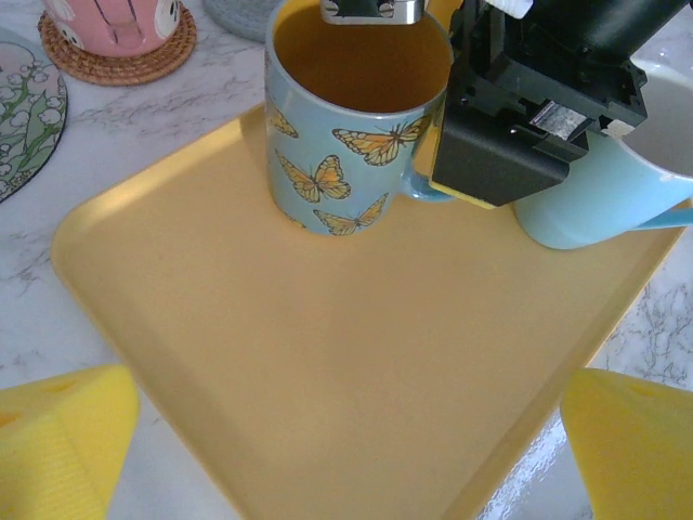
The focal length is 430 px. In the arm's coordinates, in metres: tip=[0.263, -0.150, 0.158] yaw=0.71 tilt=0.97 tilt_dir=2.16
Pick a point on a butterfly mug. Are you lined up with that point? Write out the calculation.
Butterfly mug: at (325, 173)
Going straight down, the gripper lands at: (303, 429)
Error right in the picture ~ -0.001 m
Error up in the picture ~ 0.113 m
Picture right, in the arm's axes = (cos(yaw), sin(yaw)) = (cos(0.71), sin(0.71)) = (0.758, 0.652)
Picture up, in the arm's axes = (-sin(yaw), cos(yaw)) = (-0.652, 0.758)
Move = error right * picture right + error up * picture up = -0.001 * (0.758, 0.652) + 0.113 * (-0.652, 0.758) = (-0.074, 0.085) m
Target = tip + move = (0.263, -0.150) + (-0.074, 0.085) = (0.189, -0.065) m
Distance to move = sqrt((-0.074)**2 + 0.085**2) = 0.113 m
Lined up (within 0.02 m)? 0.113 >= 0.02, so no
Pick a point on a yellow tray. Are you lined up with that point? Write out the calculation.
Yellow tray: at (325, 368)
Going straight down, the gripper lands at: (303, 429)
Error right in the picture ~ 0.010 m
Error up in the picture ~ 0.032 m
Picture right, in the arm's axes = (cos(yaw), sin(yaw)) = (cos(0.71), sin(0.71)) = (0.758, 0.652)
Picture up, in the arm's axes = (-sin(yaw), cos(yaw)) = (-0.652, 0.758)
Move = error right * picture right + error up * picture up = 0.010 * (0.758, 0.652) + 0.032 * (-0.652, 0.758) = (-0.013, 0.031) m
Target = tip + move = (0.263, -0.150) + (-0.013, 0.031) = (0.250, -0.119) m
Distance to move = sqrt((-0.013)**2 + 0.031**2) = 0.034 m
Lined up (within 0.02 m)? 0.034 >= 0.02, so no
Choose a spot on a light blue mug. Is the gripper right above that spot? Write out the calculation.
Light blue mug: at (585, 206)
Going straight down, the gripper lands at: (303, 429)
Error right in the picture ~ 0.153 m
Error up in the picture ~ 0.119 m
Picture right, in the arm's axes = (cos(yaw), sin(yaw)) = (cos(0.71), sin(0.71)) = (0.758, 0.652)
Picture up, in the arm's axes = (-sin(yaw), cos(yaw)) = (-0.652, 0.758)
Move = error right * picture right + error up * picture up = 0.153 * (0.758, 0.652) + 0.119 * (-0.652, 0.758) = (0.038, 0.190) m
Target = tip + move = (0.263, -0.150) + (0.038, 0.190) = (0.301, 0.040) m
Distance to move = sqrt(0.038**2 + 0.190**2) = 0.194 m
Lined up (within 0.02 m)? 0.194 >= 0.02, so no
